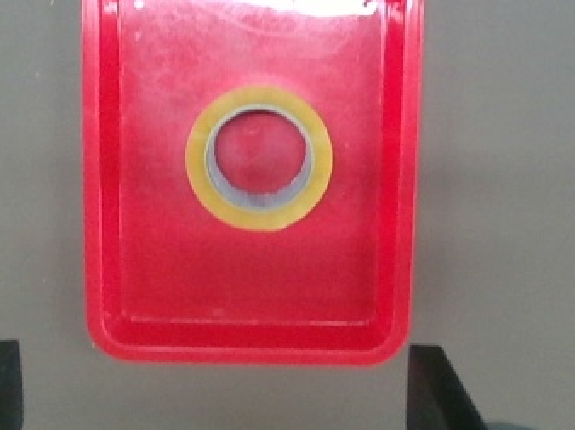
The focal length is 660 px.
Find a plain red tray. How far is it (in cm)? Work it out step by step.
Pixel: (186, 29)
Opposite edges: (85, 158), (415, 158)
Size in the image = 415 − 85 = 330 px
Actual size ≈ 26.2 cm
Depth = focal length × actual size ÷ size in the image = 660 × 26.2 ÷ 330 = 52.4 cm
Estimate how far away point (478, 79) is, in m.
0.54
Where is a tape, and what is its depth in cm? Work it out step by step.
Pixel: (239, 208)
Opposite edges: (186, 158), (332, 158)
Size in the image = 332 − 186 = 146 px
Actual size ≈ 11.1 cm
Depth = focal length × actual size ÷ size in the image = 660 × 11.1 ÷ 146 = 50.2 cm
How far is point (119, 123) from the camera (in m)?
0.55
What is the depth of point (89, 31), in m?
0.51
